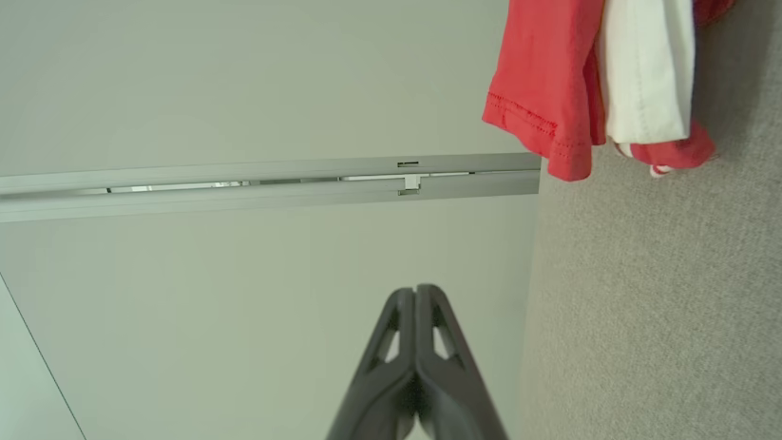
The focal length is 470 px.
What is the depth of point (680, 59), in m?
0.148
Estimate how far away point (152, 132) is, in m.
0.540
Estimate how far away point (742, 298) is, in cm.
15.8
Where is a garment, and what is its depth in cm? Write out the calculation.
Location: (648, 34)
Edge pixels: (600, 32), (694, 32)
Apparent size = 694 − 600 = 94 px
Actual size ≈ 3.1 cm
Distance from the camera = focal length × actual size ÷ apparent size = 470 × 3.1 ÷ 94 = 15.5 cm
